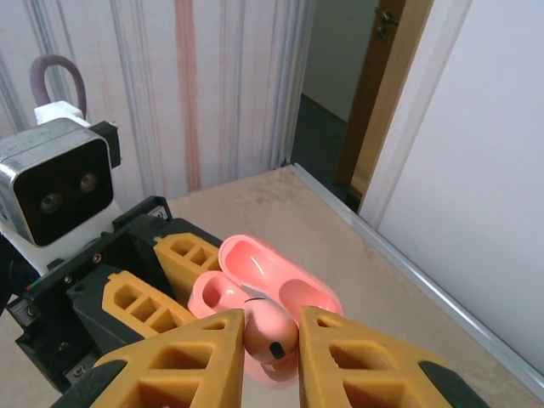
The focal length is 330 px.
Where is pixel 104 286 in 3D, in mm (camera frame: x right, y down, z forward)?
(-76, 37, 149)

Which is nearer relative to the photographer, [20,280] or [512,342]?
[20,280]

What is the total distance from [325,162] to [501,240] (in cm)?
187.0

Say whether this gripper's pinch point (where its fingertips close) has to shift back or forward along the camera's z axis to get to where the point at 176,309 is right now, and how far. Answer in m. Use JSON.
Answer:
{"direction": "forward", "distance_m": 0.049}

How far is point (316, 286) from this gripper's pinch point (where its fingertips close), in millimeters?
46

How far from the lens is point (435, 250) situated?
678mm

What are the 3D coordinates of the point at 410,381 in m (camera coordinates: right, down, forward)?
(0.024, 0.031, 0.058)

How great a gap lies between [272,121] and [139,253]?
71.3 centimetres

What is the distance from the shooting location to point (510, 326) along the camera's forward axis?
1.915ft

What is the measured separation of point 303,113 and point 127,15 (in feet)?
8.414

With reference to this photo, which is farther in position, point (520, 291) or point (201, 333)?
point (520, 291)

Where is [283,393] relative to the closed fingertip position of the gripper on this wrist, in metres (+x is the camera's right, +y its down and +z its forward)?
(0.013, 0.223, 0.354)

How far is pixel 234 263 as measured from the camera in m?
0.146

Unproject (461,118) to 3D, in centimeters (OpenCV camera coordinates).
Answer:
(31.9, -14.4, 55.9)

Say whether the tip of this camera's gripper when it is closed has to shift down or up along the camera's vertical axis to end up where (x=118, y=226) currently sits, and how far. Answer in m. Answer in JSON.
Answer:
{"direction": "up", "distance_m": 0.022}

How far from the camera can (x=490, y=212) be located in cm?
55.9

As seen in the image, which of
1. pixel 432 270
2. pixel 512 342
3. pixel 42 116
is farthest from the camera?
pixel 432 270

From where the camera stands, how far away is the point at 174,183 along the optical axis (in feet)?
2.619

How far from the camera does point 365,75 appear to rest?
166.0cm

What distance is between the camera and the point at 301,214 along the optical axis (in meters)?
0.735

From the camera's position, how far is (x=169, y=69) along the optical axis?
635 millimetres

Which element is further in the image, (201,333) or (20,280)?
(20,280)

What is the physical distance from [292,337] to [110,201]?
12.2 centimetres

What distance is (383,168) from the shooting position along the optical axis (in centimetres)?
73.4

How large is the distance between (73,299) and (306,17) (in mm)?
718

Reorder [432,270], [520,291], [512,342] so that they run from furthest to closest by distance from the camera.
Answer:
1. [432,270]
2. [512,342]
3. [520,291]

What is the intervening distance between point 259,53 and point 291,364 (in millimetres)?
728
